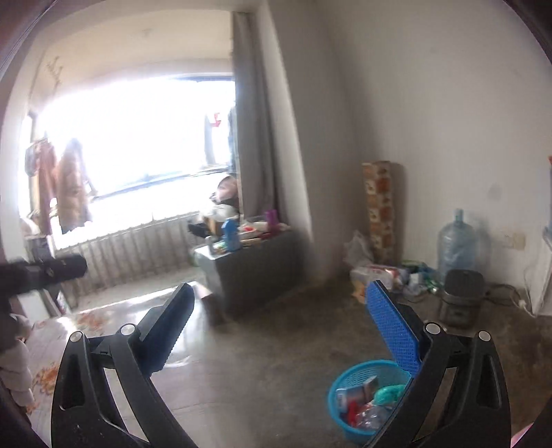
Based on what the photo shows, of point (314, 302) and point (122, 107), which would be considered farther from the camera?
point (122, 107)

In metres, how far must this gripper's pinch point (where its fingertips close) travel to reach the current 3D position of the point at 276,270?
1.239

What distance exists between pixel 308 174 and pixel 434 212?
0.858 m

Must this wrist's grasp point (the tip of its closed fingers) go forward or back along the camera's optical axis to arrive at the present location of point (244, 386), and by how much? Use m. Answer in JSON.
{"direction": "forward", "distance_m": 0.543}

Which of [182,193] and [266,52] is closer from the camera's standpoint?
[266,52]

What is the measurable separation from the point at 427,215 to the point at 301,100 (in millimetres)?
1127

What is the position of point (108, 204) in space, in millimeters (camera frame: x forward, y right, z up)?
(1836, -1998, 266)

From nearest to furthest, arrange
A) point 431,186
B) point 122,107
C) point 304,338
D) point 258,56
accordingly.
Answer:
point 304,338
point 431,186
point 258,56
point 122,107

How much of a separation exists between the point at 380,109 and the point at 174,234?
2402mm

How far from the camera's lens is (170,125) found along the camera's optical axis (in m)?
2.157

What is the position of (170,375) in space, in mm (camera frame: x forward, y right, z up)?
(720, -527, -701)

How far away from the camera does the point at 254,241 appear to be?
1.233m

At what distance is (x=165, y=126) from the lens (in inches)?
83.71

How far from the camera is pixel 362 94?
129.7 cm

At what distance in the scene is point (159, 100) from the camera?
202.0cm

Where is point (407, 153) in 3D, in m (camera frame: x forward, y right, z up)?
(1.167, 0.826, 0.491)

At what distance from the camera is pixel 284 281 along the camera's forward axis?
4.556 feet

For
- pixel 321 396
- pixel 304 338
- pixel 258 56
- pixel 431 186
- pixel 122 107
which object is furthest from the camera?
pixel 122 107

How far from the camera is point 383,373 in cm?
45.3

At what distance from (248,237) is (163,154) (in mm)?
1789

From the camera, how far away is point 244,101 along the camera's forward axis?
1366 mm

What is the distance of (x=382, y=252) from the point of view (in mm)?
1378

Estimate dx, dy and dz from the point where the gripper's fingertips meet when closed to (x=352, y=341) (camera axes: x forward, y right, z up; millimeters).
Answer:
(696, 319, -477)

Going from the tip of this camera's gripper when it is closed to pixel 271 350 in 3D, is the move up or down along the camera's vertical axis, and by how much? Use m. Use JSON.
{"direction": "down", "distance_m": 0.536}

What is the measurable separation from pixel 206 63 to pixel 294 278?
9.514 ft

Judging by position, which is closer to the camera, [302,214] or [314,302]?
[314,302]

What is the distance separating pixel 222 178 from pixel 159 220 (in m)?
1.026
